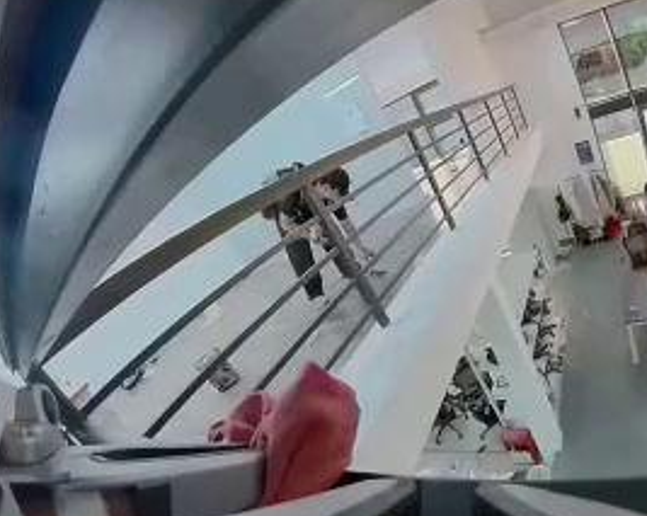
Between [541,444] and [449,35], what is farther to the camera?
[449,35]

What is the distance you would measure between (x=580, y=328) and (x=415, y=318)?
393.8 cm

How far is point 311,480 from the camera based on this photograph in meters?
0.185

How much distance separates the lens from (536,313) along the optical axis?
3430 mm

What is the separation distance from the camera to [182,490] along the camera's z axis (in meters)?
0.154

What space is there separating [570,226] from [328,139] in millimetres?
4832

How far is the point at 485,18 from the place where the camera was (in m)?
5.308

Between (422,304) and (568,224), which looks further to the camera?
(568,224)

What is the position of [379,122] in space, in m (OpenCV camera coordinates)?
(0.632, -1.708, 4.465)

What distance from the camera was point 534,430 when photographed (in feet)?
9.403

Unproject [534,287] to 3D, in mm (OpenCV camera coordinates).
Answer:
(2386, 302, 3659)

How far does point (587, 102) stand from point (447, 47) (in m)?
3.253

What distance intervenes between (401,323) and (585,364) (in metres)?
3.467

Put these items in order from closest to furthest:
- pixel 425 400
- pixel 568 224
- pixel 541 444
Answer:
pixel 425 400, pixel 541 444, pixel 568 224

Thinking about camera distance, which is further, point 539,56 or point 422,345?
point 539,56

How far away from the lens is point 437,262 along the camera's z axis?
216.0 centimetres

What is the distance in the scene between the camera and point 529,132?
17.393 feet

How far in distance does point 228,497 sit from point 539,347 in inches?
151.61

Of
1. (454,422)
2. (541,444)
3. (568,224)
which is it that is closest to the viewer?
(541,444)

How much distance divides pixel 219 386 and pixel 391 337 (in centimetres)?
149.0

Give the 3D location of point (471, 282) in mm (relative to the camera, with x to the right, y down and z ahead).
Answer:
(884, 138, 2066)

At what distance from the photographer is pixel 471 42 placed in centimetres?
489.7

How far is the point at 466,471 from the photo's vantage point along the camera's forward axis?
355.8 centimetres
